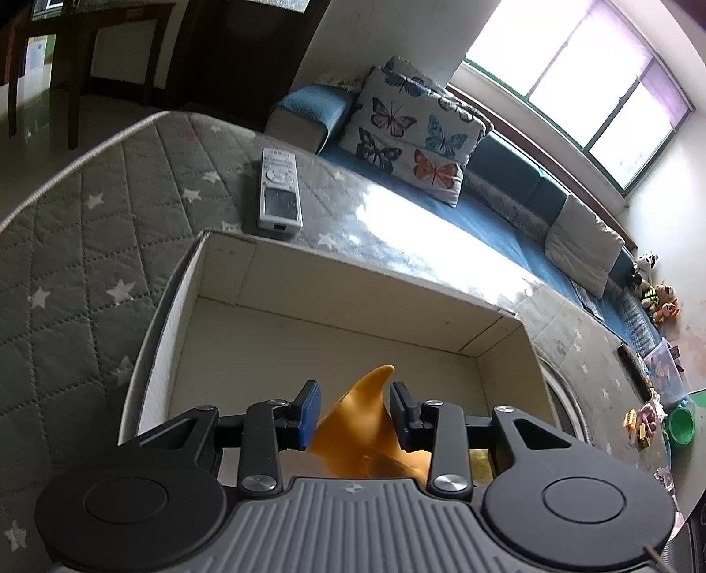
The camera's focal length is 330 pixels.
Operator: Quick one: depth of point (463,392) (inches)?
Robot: It's about 11 in away.
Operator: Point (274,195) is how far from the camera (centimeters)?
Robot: That's 32 cm.
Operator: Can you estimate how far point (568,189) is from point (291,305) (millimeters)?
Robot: Just about 2297 mm.
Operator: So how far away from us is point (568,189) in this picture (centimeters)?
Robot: I'd say 178 cm.
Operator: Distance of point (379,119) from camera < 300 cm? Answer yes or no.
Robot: yes
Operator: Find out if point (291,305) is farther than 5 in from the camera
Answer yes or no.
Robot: yes
